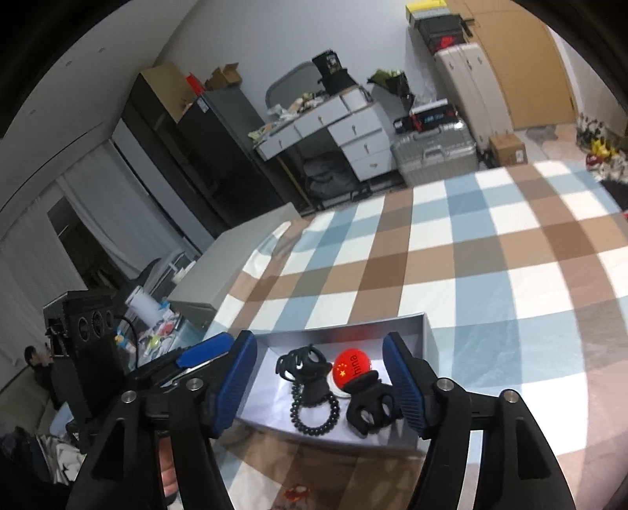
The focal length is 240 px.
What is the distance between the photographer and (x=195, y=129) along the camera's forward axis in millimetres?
1641

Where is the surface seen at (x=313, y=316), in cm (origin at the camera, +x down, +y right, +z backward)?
(6.1, -1.0, -32.8)

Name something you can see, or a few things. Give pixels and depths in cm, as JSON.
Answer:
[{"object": "badge", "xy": [351, 369], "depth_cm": 20.2}]

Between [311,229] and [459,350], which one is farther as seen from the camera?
[311,229]

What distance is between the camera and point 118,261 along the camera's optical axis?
7.731 ft

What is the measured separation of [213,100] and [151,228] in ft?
7.074

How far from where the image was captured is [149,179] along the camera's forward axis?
92.72 inches

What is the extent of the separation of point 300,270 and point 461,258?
0.906ft

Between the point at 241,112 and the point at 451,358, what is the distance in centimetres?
227.8

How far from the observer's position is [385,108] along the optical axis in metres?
1.483

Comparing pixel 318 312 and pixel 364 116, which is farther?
pixel 364 116

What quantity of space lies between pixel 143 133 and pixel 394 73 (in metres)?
2.650

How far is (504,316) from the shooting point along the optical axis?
0.570ft

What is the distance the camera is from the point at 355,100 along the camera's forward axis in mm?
1248

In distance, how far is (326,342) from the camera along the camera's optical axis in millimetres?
220

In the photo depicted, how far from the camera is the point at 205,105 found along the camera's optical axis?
1439 mm

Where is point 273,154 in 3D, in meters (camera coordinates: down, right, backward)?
(-0.916, -0.364, -1.700)
